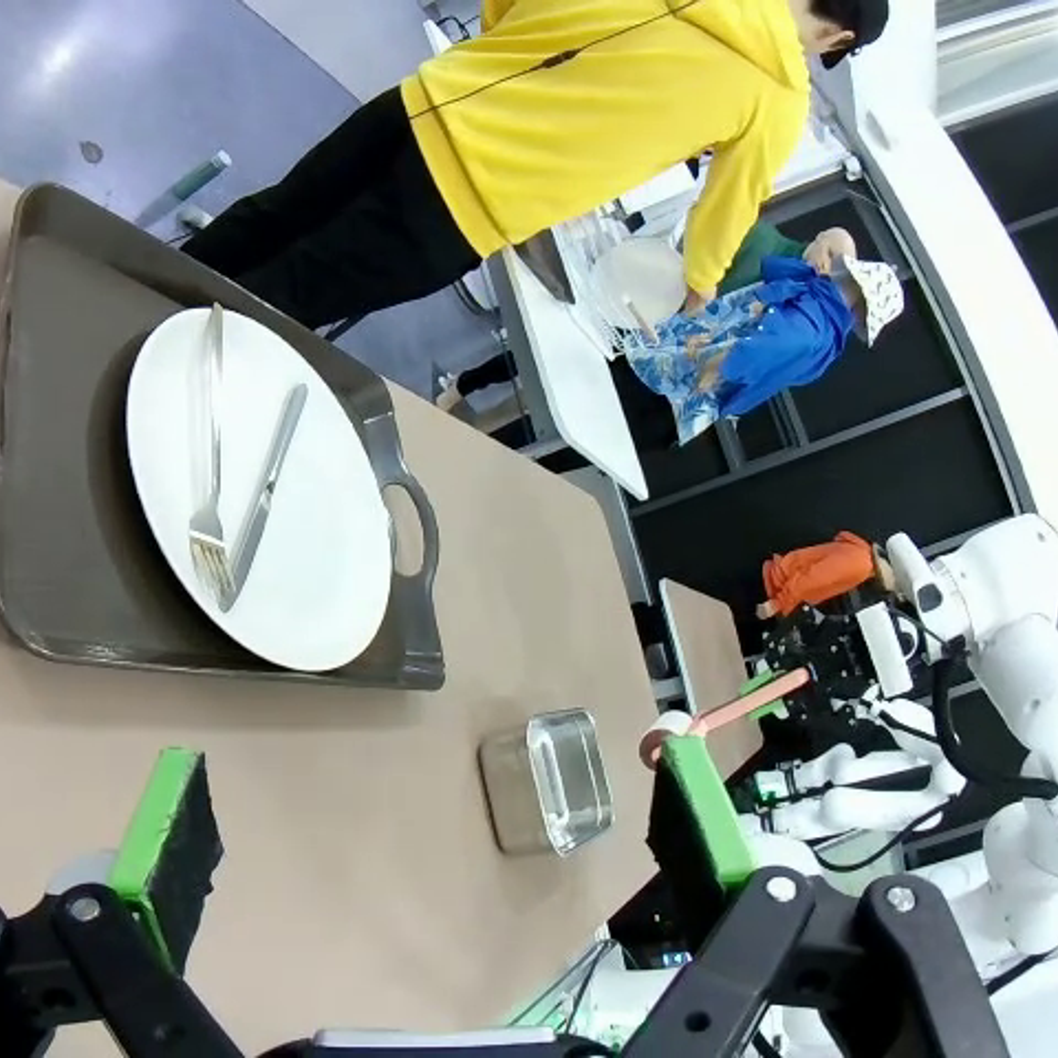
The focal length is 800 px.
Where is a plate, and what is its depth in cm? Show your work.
Pixel: (314, 600)
Edge pixels: (177, 313), (338, 667)
Size in the image = sqrt((338 - 177)^2 + (667 - 313)^2) = 389 px
Physical size: about 25.1 cm
Distance = focal length * physical size / size in the image = 800 * 25.1 / 389 = 51.6 cm
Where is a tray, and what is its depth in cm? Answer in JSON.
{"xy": [87, 594], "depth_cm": 38.5}
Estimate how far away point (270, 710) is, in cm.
48.0
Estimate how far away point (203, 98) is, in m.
2.33
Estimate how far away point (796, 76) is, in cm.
92.9
